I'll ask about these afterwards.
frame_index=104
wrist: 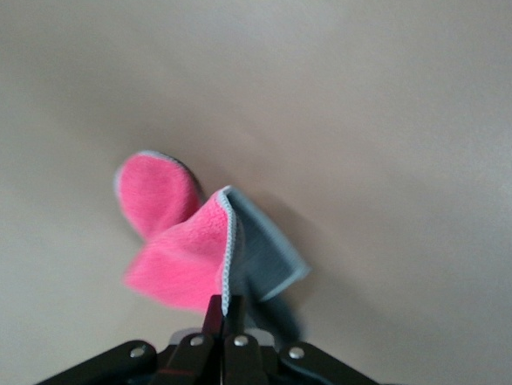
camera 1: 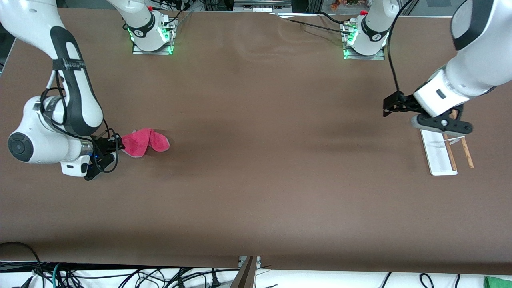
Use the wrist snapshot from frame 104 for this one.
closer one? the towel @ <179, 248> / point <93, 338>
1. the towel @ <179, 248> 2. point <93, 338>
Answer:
1
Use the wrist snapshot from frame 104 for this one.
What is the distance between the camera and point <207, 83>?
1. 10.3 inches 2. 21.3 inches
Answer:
1
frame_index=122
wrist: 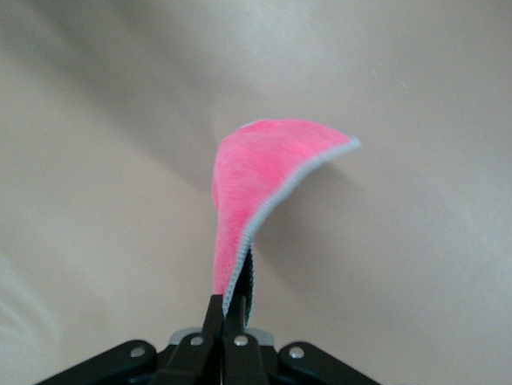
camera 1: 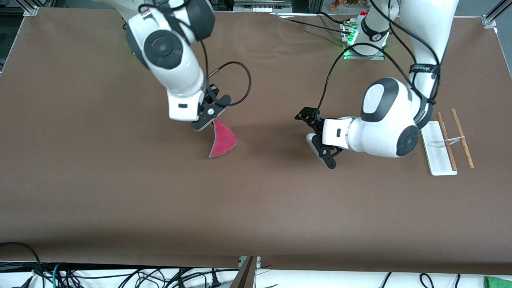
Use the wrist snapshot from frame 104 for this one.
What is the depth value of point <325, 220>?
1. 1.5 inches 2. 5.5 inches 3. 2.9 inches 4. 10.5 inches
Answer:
4
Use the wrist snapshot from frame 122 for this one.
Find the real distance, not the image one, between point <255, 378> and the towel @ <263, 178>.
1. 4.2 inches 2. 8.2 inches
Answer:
2
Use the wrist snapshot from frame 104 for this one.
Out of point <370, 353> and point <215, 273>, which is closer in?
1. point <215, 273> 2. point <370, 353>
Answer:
1
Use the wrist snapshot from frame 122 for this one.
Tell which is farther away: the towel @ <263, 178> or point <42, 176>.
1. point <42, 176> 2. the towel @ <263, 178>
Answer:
1
